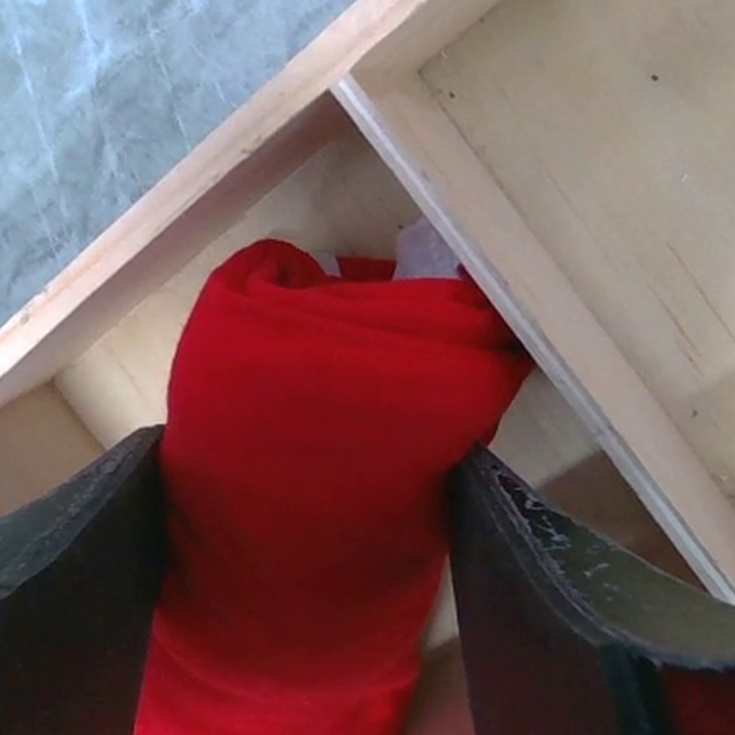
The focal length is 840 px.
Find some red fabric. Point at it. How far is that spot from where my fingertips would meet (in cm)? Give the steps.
Where the fingertips would meet: pixel (311, 450), depth ~ 14.9 cm
Red fabric: pixel (345, 376), depth ~ 11.8 cm
Ahead = object depth - fingertip depth = 11.8 - 14.9 = -3.1 cm
Right of the fingertips ~ 0.6 cm
Down from the fingertips ~ -1.4 cm
Distance = sqrt(ahead**2 + right**2 + down**2) = sqrt((-3.1)**2 + 0.6**2 + (-1.4)**2) = 3.5 cm
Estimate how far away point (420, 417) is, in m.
0.12
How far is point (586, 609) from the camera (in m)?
0.07
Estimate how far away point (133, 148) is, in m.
0.18
